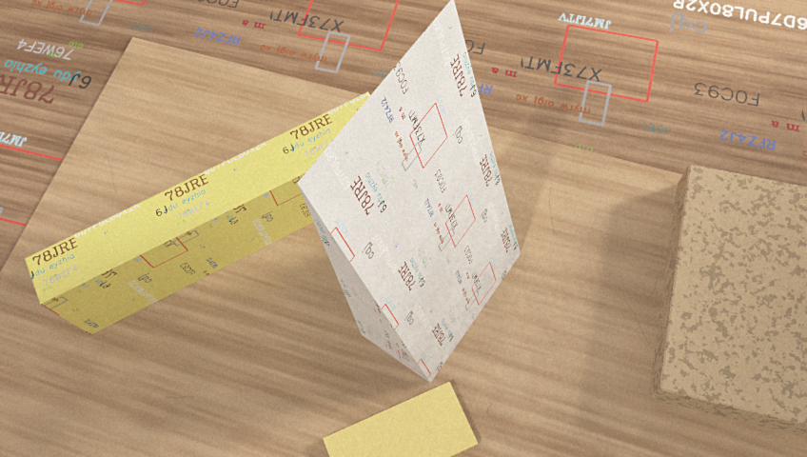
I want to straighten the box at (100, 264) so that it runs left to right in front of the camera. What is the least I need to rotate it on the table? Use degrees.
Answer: Approximately 28 deg
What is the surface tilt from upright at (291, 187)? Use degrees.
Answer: Approximately 0 deg
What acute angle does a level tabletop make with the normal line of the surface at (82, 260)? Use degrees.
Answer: Approximately 90 deg
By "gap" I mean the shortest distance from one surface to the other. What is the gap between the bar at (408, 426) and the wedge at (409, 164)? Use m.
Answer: Approximately 0.004 m
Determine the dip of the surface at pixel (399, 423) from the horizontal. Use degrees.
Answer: Approximately 0 deg
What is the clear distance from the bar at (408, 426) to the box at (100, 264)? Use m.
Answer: Approximately 0.106 m
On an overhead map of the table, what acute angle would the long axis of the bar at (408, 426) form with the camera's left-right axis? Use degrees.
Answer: Approximately 23 deg
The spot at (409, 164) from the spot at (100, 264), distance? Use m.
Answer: Approximately 0.166 m
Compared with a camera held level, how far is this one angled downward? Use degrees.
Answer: Approximately 66 deg
